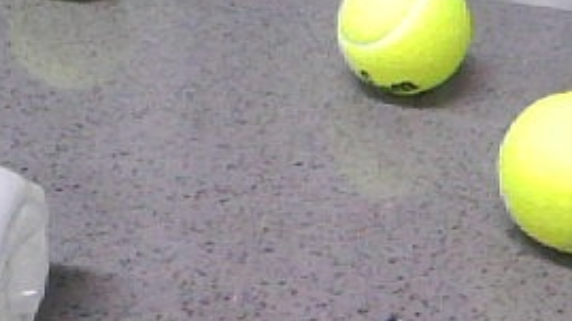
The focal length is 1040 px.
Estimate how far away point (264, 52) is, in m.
0.56
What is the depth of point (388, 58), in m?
0.51
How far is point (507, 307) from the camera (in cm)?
40.5
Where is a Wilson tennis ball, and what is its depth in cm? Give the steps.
Location: (402, 22)
Endpoints: (339, 27), (470, 27)
Span in pixels = 470 − 339 = 131 px
Actual span ≈ 6.6 cm
Distance from the camera = focal length × actual span ÷ span in pixels = 1040 × 6.6 ÷ 131 = 52.4 cm
